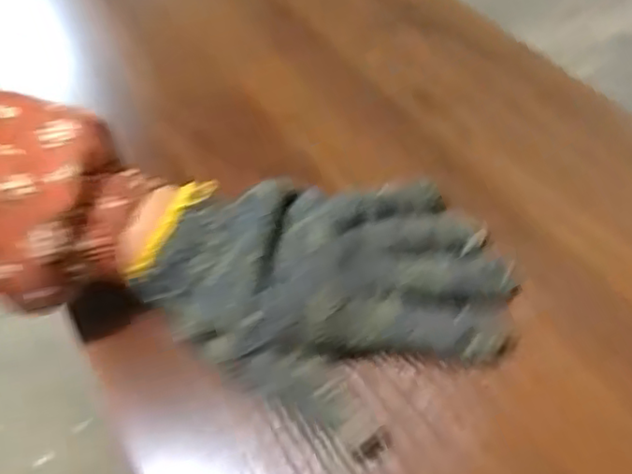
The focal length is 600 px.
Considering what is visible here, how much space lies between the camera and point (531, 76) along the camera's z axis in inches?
15.37

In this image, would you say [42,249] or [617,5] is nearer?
[42,249]

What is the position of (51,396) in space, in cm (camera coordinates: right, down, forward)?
(-53.3, 31.9, 135.1)

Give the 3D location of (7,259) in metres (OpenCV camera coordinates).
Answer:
(-0.123, 0.008, 0.259)

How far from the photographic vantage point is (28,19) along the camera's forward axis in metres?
1.32

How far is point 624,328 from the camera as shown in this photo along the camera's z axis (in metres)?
0.29

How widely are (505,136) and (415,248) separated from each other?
0.389 ft

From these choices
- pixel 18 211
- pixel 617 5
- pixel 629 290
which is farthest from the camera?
pixel 617 5

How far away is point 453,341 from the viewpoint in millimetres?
277

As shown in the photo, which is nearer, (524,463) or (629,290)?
(524,463)

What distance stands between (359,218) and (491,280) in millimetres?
73

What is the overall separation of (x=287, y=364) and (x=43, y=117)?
0.15 meters

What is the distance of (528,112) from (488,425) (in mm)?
204

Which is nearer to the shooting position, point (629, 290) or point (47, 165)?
point (47, 165)

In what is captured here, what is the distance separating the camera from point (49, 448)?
130.1cm

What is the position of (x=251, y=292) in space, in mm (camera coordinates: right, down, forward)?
(-26, 23, 267)

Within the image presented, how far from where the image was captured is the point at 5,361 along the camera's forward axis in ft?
4.56

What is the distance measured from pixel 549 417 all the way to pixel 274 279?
136 mm

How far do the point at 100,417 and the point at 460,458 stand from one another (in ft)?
3.87

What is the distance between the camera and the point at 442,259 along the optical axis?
0.30 m

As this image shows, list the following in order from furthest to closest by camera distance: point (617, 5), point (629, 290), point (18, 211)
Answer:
point (617, 5)
point (629, 290)
point (18, 211)

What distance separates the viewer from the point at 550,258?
1.035 ft

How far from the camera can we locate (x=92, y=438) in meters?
1.30
